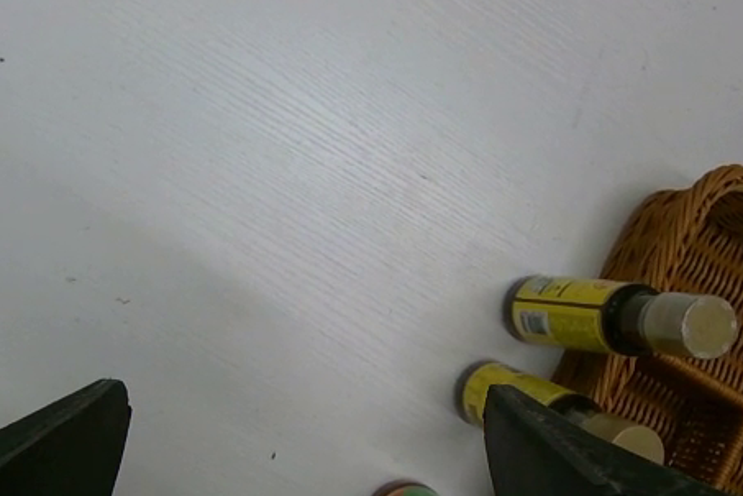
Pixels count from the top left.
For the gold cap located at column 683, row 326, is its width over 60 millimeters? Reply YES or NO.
NO.
